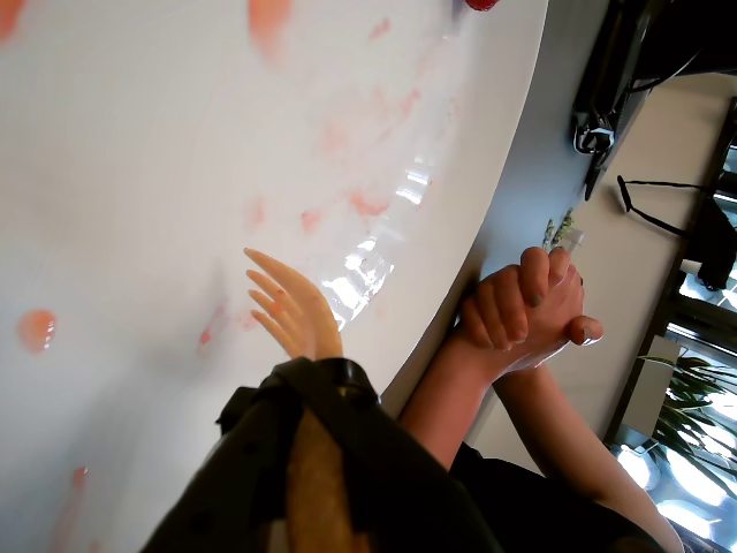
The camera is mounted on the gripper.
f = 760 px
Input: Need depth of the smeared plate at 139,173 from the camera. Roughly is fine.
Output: Roughly 16 centimetres.
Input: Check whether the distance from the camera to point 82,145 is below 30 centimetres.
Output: Yes.
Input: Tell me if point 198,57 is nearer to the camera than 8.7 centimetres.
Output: No.
